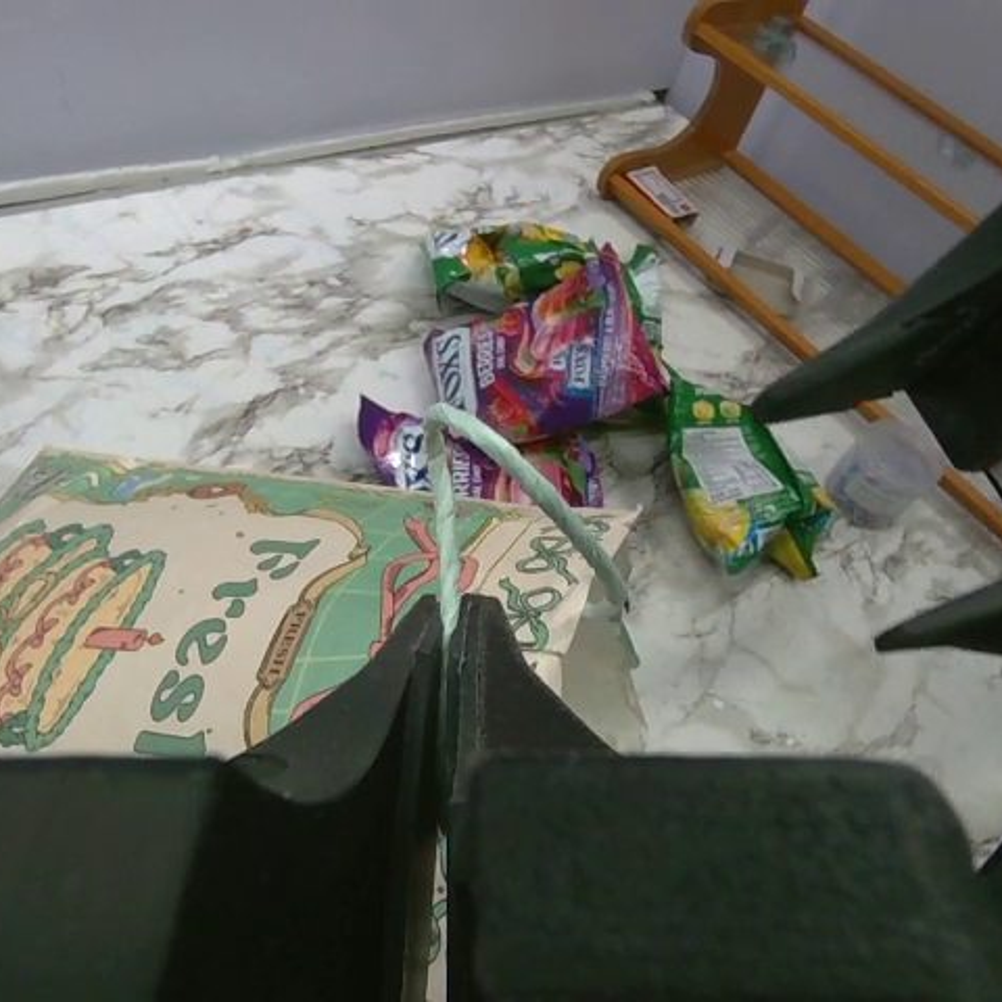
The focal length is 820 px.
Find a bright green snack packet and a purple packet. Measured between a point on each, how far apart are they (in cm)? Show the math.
Bright green snack packet: at (729, 468), depth: about 50.8 cm
Purple packet: at (391, 437), depth: about 50.7 cm
Difference across the image: about 21.1 cm
Depth difference = 50.8 - 50.7 = 0.1 cm
Total distance = sqrt(difference across the image^2 + depth difference^2) = sqrt(21.1^2 + 0.1^2) = 21.1 cm
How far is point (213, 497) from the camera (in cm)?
26.8
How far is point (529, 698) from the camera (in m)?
0.09
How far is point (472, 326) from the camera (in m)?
0.54
